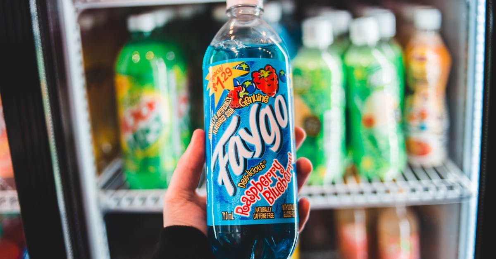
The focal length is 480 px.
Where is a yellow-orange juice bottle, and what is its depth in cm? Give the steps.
Location: (427, 90)
Opposite edges: (425, 165), (427, 7)
Apparent size = sqrt((427 - 425)^2 + (165 - 7)^2) = 158 px
True size: about 24.0 cm
Distance from the camera = focal length * true size / apparent size = 480 * 24.0 / 158 = 72.9 cm
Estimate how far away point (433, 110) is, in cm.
73.3
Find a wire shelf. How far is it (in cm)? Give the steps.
Location: (318, 195)
Opposite edges: (101, 195), (470, 186)
Apparent size = sqrt((470 - 101)^2 + (195 - 186)^2) = 369 px
True size: about 54.5 cm
Distance from the camera = focal length * true size / apparent size = 480 * 54.5 / 369 = 70.9 cm
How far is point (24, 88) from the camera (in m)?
0.597
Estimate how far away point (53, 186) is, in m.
0.616
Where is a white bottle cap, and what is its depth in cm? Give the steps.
Location: (338, 20)
Opposite edges: (325, 10), (347, 29)
Apparent size = sqrt((347 - 325)^2 + (29 - 10)^2) = 29 px
True size: about 4.5 cm
Distance from the camera = focal length * true size / apparent size = 480 * 4.5 / 29 = 74.5 cm
